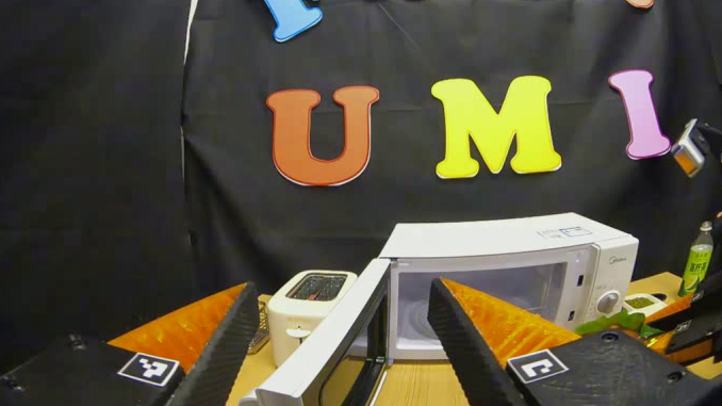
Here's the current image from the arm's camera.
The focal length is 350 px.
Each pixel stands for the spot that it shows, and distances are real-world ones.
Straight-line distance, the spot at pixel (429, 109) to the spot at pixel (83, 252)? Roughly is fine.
Best guess: 97 centimeters.
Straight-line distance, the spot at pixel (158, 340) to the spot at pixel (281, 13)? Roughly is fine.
Best guess: 102 centimeters.
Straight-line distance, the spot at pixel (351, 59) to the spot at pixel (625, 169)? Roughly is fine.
Best guess: 84 centimeters.
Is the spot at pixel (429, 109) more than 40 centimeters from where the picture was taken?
Yes.
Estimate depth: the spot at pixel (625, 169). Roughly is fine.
The camera is 71 centimeters from the spot at pixel (625, 169).
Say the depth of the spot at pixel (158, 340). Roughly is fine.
9 centimeters.
